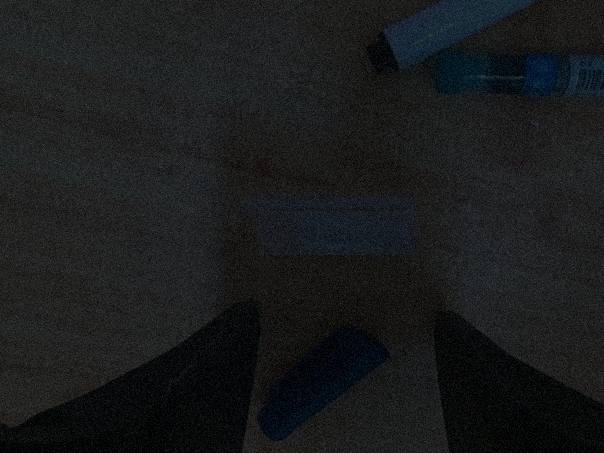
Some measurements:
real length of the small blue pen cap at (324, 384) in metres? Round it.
0.04 metres

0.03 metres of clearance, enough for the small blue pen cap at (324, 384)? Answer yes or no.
yes

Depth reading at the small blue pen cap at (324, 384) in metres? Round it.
0.15 metres

